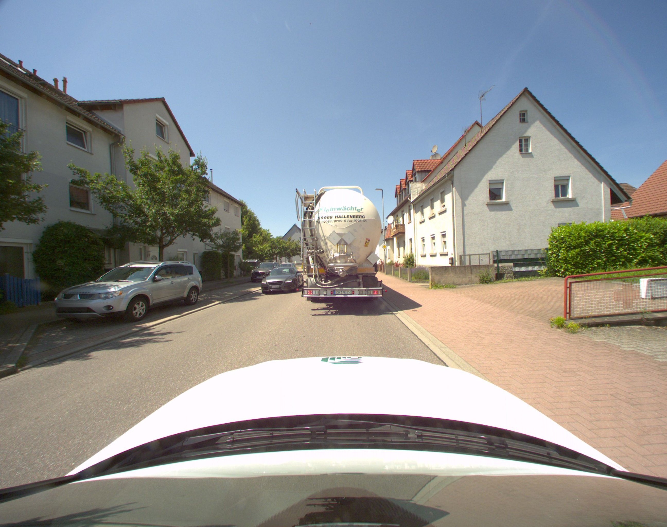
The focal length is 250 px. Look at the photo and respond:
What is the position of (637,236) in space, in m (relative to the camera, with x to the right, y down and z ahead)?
(12.24, -1.04, 10.21)

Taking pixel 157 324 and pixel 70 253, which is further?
pixel 70 253

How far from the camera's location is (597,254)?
10.2 metres

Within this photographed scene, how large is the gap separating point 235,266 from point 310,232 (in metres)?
20.2

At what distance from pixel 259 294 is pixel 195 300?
3.25m

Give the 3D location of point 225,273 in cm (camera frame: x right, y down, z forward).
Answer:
(-1047, 104, 2313)

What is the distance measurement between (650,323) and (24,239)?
18206 millimetres

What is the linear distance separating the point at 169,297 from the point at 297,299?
176 inches

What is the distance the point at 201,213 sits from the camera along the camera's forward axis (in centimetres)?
1187

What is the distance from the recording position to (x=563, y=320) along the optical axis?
4786 mm

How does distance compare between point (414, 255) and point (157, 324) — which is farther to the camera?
point (414, 255)

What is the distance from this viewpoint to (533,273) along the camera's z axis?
1195 centimetres

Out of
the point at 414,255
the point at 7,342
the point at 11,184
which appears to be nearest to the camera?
the point at 7,342

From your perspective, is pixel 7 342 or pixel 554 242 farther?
pixel 554 242

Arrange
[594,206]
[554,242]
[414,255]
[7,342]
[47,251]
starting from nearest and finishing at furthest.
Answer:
[7,342]
[47,251]
[554,242]
[594,206]
[414,255]

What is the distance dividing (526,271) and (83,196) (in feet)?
69.4

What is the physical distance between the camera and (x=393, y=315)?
6927 millimetres

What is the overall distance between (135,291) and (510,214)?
18658 millimetres

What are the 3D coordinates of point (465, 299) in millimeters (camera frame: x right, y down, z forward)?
(4266, 1222, 8330)

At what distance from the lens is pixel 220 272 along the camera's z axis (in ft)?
70.0

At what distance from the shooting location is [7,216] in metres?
4.96

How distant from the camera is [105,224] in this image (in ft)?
41.0

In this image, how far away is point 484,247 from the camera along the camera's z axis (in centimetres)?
1547
